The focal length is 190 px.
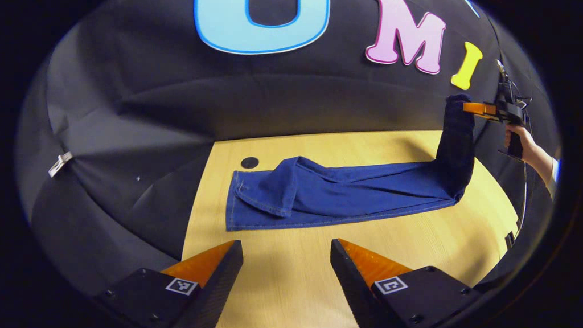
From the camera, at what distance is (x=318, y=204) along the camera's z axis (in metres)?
0.388

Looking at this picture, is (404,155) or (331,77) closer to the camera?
(331,77)

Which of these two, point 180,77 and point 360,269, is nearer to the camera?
point 360,269

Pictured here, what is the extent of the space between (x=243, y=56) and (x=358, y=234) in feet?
1.669

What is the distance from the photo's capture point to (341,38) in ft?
1.051

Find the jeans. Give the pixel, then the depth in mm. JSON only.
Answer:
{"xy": [344, 192], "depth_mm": 427}

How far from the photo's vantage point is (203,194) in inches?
16.73

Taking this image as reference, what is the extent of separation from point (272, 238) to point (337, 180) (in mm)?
231

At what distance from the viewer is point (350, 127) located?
61.2 cm

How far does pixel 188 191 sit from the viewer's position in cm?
53.3

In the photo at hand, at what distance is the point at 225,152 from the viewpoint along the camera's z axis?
0.555 metres

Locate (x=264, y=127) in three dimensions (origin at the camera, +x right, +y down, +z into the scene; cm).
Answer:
(-8.5, -13.0, 56.2)

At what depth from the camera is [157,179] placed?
0.485 metres

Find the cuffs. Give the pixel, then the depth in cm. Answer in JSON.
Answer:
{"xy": [242, 204], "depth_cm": 40.0}

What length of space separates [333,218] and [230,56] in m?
0.470

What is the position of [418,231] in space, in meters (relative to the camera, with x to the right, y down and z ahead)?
(0.308, 0.185, 0.333)

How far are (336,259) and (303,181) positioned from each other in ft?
0.880

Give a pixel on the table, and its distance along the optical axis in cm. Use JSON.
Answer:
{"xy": [287, 295], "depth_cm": 24.1}

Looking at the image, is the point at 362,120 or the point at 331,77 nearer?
the point at 331,77

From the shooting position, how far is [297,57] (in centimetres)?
35.6
